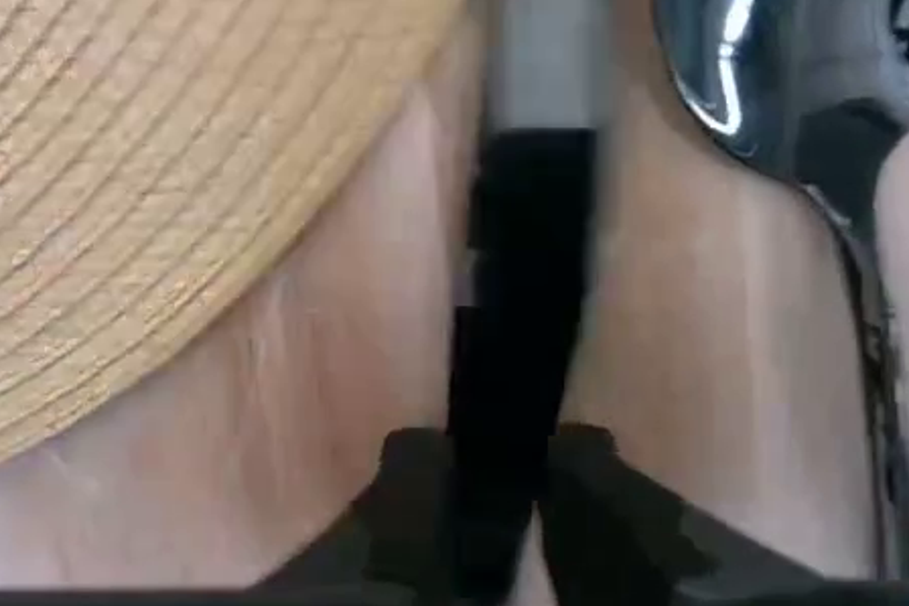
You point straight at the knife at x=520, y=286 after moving 0 cm to the right and 3 cm up.
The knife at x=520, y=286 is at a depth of 9 cm.
